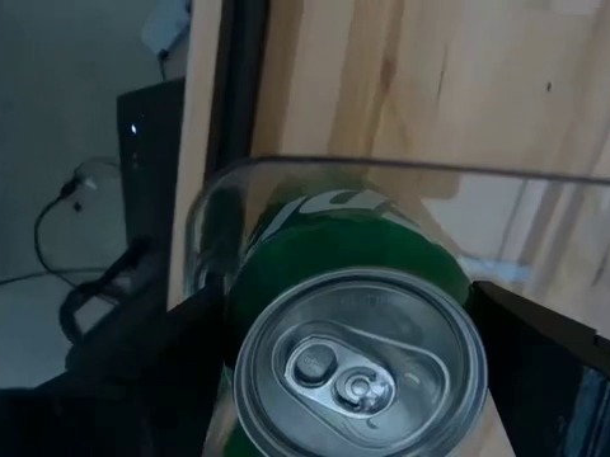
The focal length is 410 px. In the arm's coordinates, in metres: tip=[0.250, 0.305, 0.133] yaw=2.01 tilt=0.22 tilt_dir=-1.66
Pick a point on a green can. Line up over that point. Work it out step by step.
Green can: pixel (356, 357)
Spot straight below the gripper: (339, 304)
Offset right in the image ≈ 0.006 m
Offset up in the image ≈ -0.001 m
Image right, in the arm's axes = (cos(yaw), sin(yaw)) = (cos(2.01), sin(2.01)) = (-0.425, 0.905)
Image up, in the arm's axes = (-sin(yaw), cos(yaw)) = (-0.905, -0.425)
Move = offset right × image right + offset up × image up = 0.006 × (-0.425, 0.905) + (-0.001) × (-0.905, -0.425) = (-0.002, 0.006) m
Target = tip + move = (0.250, 0.305) + (-0.002, 0.006) = (0.248, 0.311) m
Distance to move = √((-0.002)² + 0.006²) = 0.006 m
Lined up before the move (within 0.02 m)? 0.006 < 0.02, so yes
